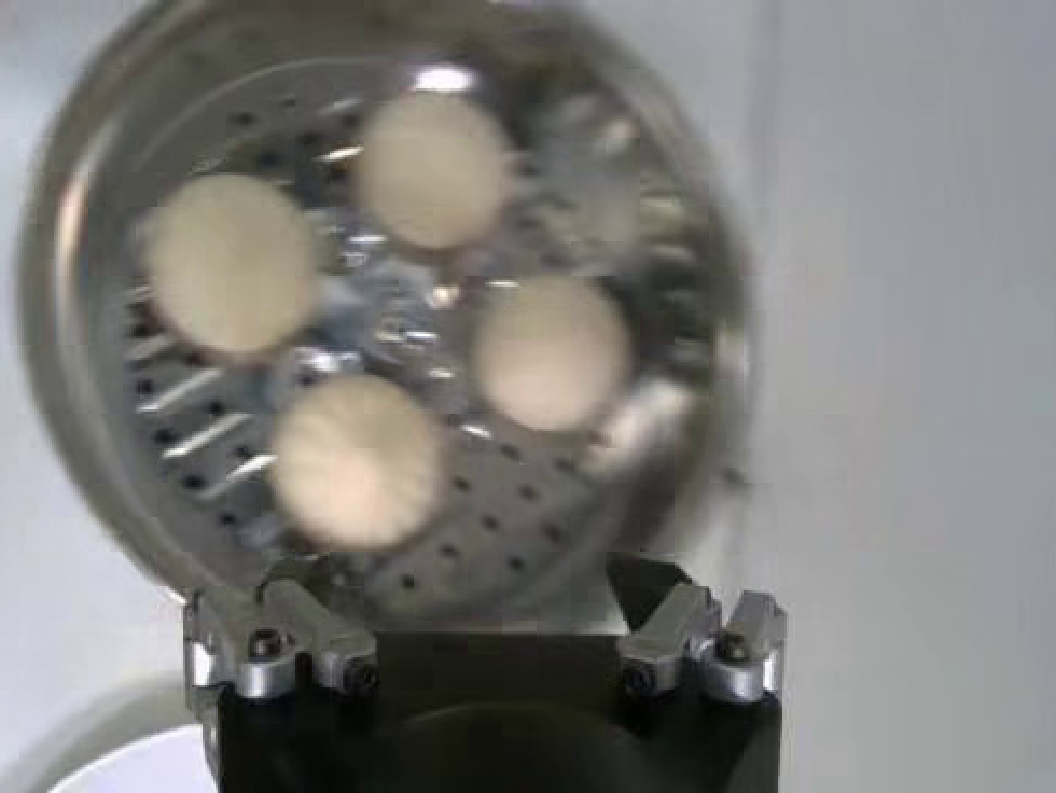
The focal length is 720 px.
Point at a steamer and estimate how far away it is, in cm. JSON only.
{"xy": [671, 259], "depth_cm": 33.6}
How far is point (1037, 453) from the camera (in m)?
0.640
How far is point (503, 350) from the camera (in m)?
0.338
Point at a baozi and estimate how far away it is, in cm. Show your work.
Position in the image: (358, 460)
Edges: (357, 376), (357, 550)
Apparent size = 550 - 376 = 174 px
Actual size ≈ 7.7 cm
Depth = focal length · actual size / apparent size = 720 · 7.7 / 174 = 31.9 cm
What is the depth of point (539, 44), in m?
0.342
